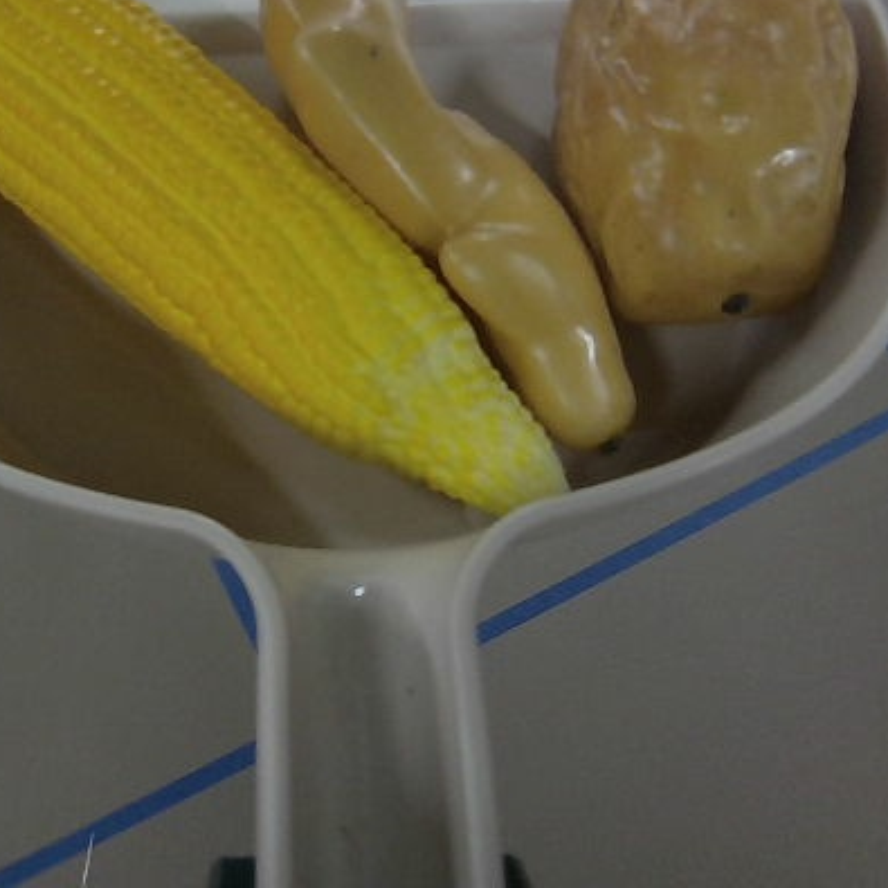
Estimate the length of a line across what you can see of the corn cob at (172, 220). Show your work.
Physical size: about 4.2 cm
Endpoints: (115, 287), (269, 110)
Apparent size = sqrt((269 - 115)^2 + (287 - 110)^2) = 235 px
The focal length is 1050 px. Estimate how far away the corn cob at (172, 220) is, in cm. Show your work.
Distance = focal length * physical size / apparent size = 1050 * 4.2 / 235 = 18.8 cm
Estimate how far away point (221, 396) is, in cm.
19.7
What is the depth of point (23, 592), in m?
0.56
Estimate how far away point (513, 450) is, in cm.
16.8
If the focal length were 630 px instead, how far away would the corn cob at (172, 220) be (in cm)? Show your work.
Distance = focal length * physical size / apparent size = 630 * 4.2 / 235 = 11.3 cm
